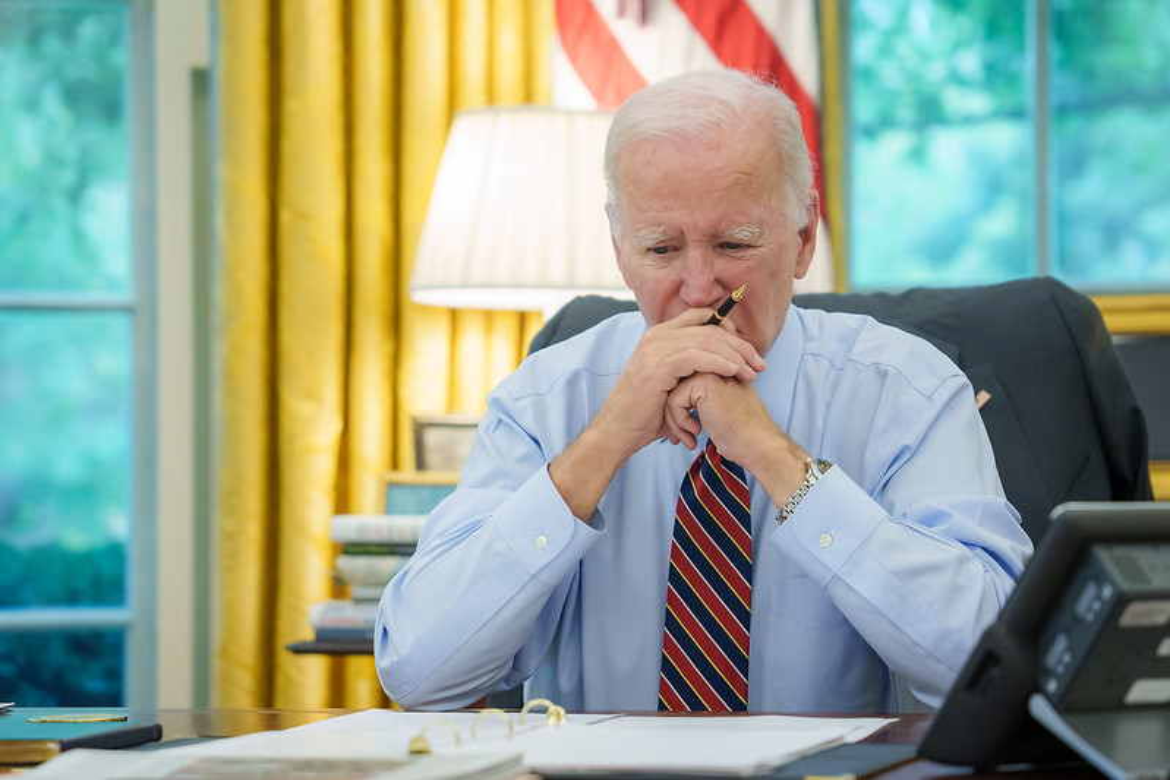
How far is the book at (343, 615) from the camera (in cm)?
474.6
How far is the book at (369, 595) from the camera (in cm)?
477.2
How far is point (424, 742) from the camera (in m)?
3.902
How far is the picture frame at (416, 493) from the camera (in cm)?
483.3
